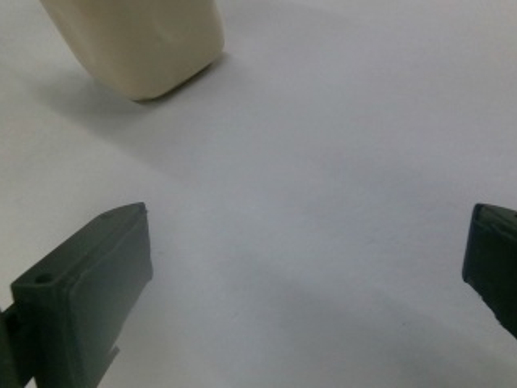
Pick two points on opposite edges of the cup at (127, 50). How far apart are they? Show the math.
Physical size: about 9.1 cm
Endpoints: (70, 50), (222, 50)
Apparent size = 222 - 70 = 152 px
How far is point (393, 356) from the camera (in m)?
0.116
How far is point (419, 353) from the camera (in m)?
0.115
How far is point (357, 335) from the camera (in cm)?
12.1
